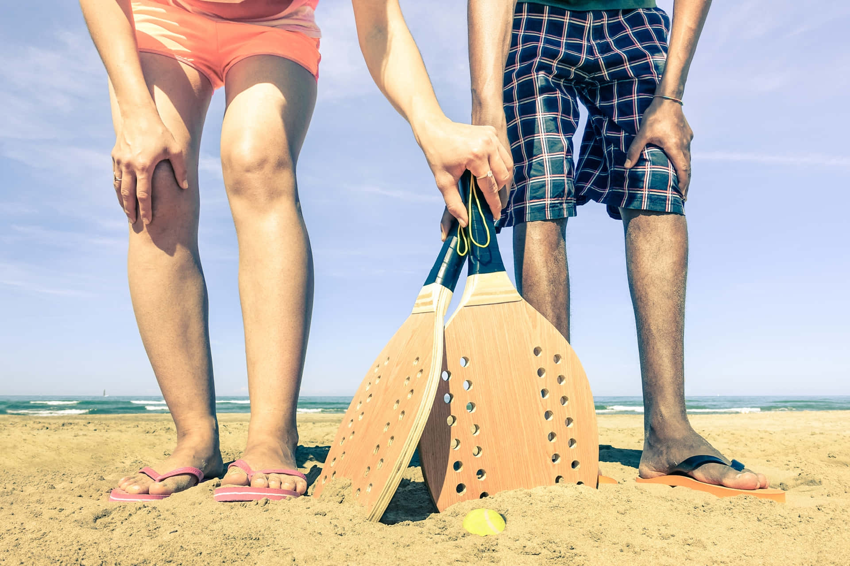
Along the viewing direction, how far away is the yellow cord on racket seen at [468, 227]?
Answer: about 96.3cm
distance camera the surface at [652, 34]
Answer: about 125.5cm
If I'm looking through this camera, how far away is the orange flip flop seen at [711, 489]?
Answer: about 97.4cm
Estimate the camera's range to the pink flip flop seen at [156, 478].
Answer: about 96.8cm
